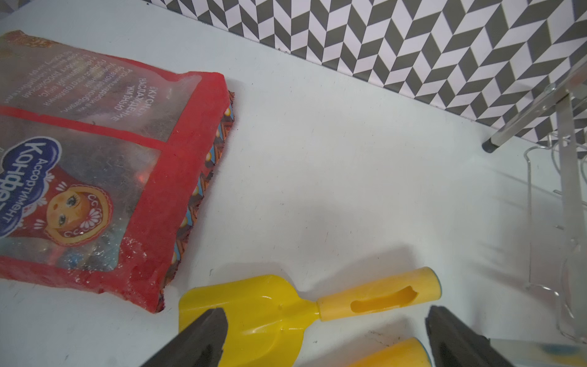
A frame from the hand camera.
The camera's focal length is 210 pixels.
Measured point to point, the table @ x=335, y=157 and the yellow scoop @ x=264, y=312 are 174 mm apart.
Comparing the table @ x=335, y=157 and the red bag @ x=183, y=177, the smaller distance from the camera belongs to the red bag.
Seen from the camera, the yellow scoop @ x=264, y=312 lies at a depth of 163 mm.
From the surface at x=337, y=207 to the red bag @ x=183, y=177 it is 151 mm.
Along the camera's viewing axis, the surface at x=502, y=155 is 281 mm out.
From the viewpoint of this photo, the surface at x=313, y=83 is 317 mm away.
From the viewpoint, the surface at x=391, y=150 is farther than the surface at x=211, y=100 by approximately 43 mm.
